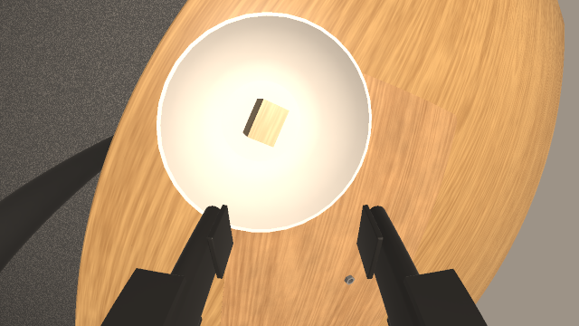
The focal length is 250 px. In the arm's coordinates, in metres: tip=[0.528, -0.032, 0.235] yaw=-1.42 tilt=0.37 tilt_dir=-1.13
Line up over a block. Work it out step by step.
Block: at (265, 122)
Spot straight below the gripper: (244, 156)
Error right in the picture ≈ 0.015 m
Error up in the picture ≈ 0.034 m
Picture right, in the arm's axes = (cos(yaw), sin(yaw)) = (cos(-1.42), sin(-1.42)) = (0.150, -0.989)
Picture up, in the arm's axes = (-sin(yaw), cos(yaw)) = (0.989, 0.150)
Move = error right · picture right + error up · picture up = 0.015 · (0.150, -0.989) + 0.034 · (0.989, 0.150) = (0.036, -0.010) m
Target = tip + move = (0.528, -0.032) + (0.036, -0.010) = (0.564, -0.042) m
Length of the move = √(0.036² + (-0.010)²) = 0.037 m
Already lined up (within 0.02 m)? 0.037 ≥ 0.02, so no
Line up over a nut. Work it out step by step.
Nut: at (349, 280)
Spot straight below the gripper: (244, 156)
Error right in the picture ≈ 0.139 m
Error up in the picture ≈ -0.203 m
Picture right, in the arm's axes = (cos(yaw), sin(yaw)) = (cos(-1.42), sin(-1.42)) = (0.150, -0.989)
Picture up, in the arm's axes = (-sin(yaw), cos(yaw)) = (0.989, 0.150)
Move = error right · picture right + error up · picture up = 0.139 · (0.150, -0.989) + (-0.203) · (0.989, 0.150) = (-0.180, -0.168) m
Target = tip + move = (0.528, -0.032) + (-0.180, -0.168) = (0.348, -0.200) m
Length of the move = √((-0.180)² + (-0.168)²) = 0.246 m
Already lined up (within 0.02 m)? 0.246 ≥ 0.02, so no
